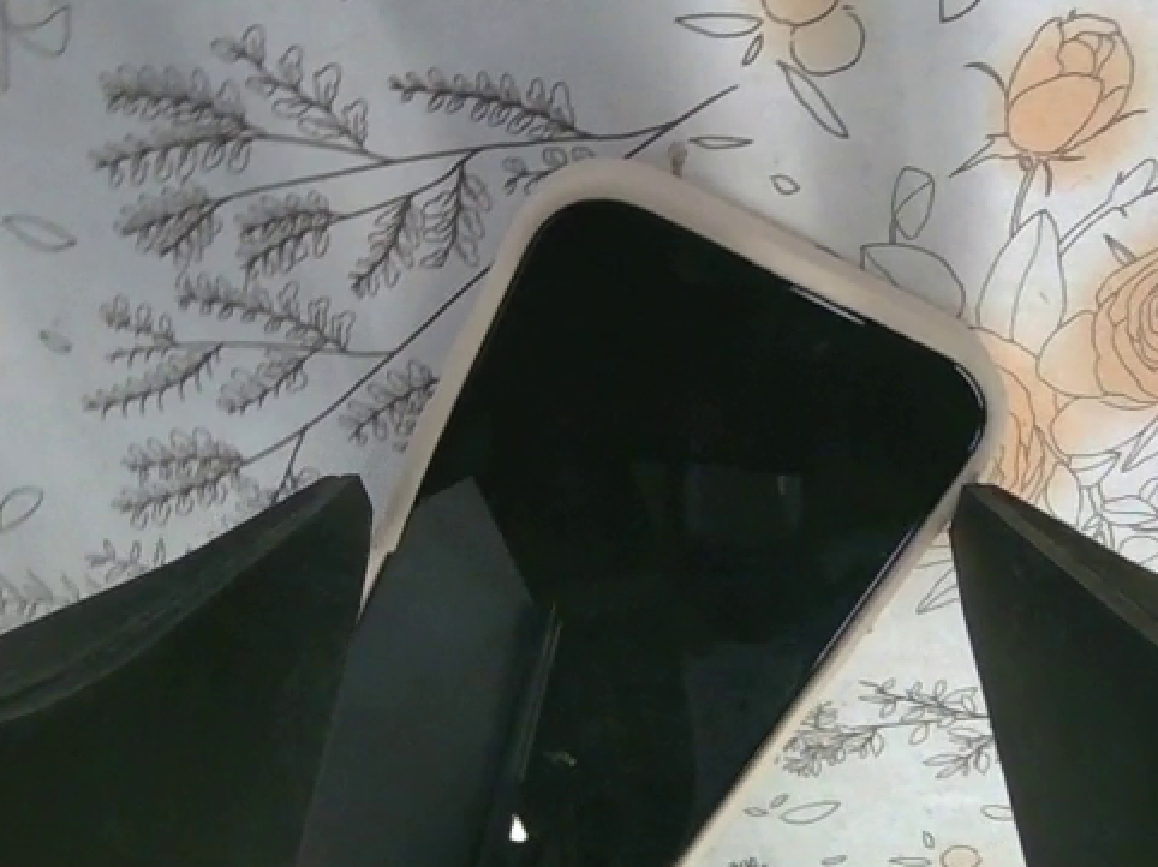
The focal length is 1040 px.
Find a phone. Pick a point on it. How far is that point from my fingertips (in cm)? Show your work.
Where the fingertips would meet: at (665, 501), depth ≈ 14.9 cm
Phone: at (714, 414), depth ≈ 14.7 cm
Ahead = object depth − fingertip depth = 14.7 − 14.9 = -0.2 cm
Right of the fingertips ≈ 0.7 cm
Down from the fingertips ≈ -1.3 cm
Distance = √(ahead² + right² + down²) = √((-0.2)² + 0.7² + (-1.3)²) = 1.5 cm
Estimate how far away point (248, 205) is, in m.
0.15
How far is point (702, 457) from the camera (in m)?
0.15
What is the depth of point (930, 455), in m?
0.15
